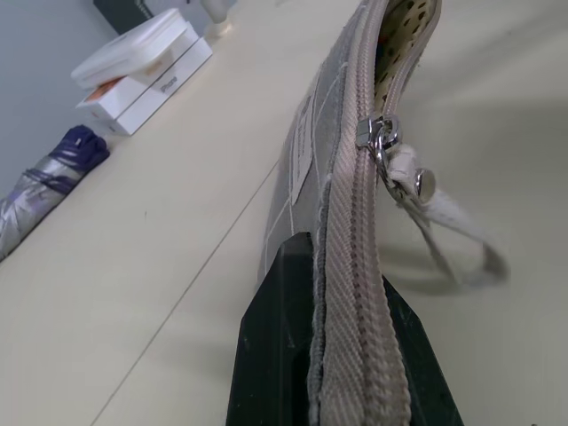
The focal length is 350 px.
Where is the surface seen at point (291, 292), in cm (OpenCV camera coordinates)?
(0.1, 1.5, 6.6)

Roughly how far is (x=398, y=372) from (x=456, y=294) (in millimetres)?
76

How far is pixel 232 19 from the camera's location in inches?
23.41

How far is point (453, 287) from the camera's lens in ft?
0.400

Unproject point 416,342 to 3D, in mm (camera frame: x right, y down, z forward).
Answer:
(23, 22, 61)

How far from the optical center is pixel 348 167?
0.075 m

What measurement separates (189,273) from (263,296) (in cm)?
15.6

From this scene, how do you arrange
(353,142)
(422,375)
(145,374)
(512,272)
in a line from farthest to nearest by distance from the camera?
(145,374) → (512,272) → (353,142) → (422,375)

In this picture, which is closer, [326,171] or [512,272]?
[326,171]

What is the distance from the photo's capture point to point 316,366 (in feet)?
0.192

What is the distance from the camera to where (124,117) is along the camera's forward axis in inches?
17.86

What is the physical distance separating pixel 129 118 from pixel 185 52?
0.403ft

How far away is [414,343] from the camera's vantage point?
0.061 metres

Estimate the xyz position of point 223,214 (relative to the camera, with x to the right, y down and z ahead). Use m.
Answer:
(-0.041, 0.000, 0.239)

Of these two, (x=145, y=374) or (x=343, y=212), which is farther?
(x=145, y=374)

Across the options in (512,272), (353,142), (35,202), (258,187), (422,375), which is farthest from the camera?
(35,202)

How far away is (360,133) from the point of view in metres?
0.077

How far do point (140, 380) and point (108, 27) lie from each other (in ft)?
2.846

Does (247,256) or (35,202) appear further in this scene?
(35,202)

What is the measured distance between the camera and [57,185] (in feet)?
1.395

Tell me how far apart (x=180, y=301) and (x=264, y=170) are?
0.104 m

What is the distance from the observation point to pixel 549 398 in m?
0.093
